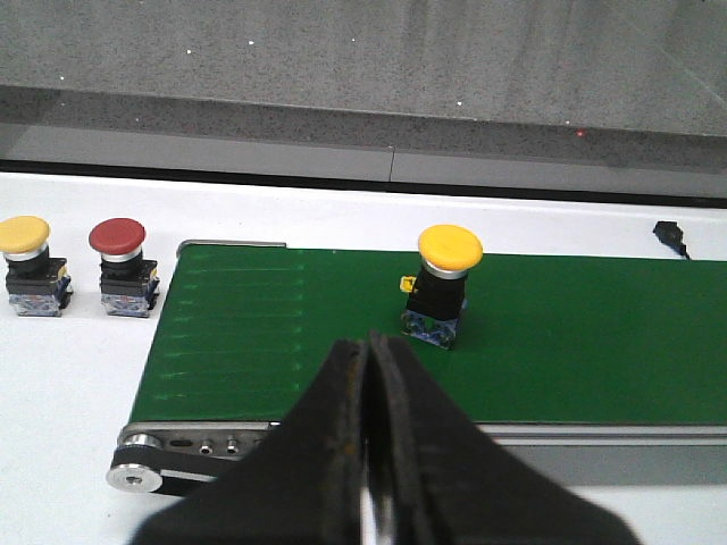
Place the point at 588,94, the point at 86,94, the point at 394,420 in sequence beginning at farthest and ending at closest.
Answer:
the point at 588,94
the point at 86,94
the point at 394,420

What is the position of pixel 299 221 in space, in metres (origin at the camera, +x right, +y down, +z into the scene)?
(-0.065, -0.025, 0.558)

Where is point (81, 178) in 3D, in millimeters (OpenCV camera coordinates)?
(-292, -71, 580)

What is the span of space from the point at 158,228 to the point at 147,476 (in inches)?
11.49

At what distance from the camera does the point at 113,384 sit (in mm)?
398

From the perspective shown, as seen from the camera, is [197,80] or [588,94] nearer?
[197,80]

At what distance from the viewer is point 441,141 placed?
0.569 meters

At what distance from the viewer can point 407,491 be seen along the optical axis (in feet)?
0.233

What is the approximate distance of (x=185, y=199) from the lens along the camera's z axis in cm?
57.1

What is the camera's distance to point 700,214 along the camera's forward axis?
2.065ft

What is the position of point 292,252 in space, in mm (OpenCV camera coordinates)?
(-54, 4, 419)

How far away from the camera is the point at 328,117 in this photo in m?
0.551

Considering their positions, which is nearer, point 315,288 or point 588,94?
point 315,288

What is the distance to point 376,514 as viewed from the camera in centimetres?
10.4

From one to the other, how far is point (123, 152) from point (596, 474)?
515 mm

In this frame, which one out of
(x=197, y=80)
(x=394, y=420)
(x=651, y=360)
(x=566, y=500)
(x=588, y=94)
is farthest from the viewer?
(x=588, y=94)

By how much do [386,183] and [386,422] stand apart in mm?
529

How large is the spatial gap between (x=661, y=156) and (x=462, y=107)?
215 mm

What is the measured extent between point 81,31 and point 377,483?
0.628 meters

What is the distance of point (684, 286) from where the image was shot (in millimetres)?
426

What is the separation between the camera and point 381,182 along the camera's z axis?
0.611 m

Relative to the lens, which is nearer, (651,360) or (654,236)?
(651,360)

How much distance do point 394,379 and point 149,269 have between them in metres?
0.379
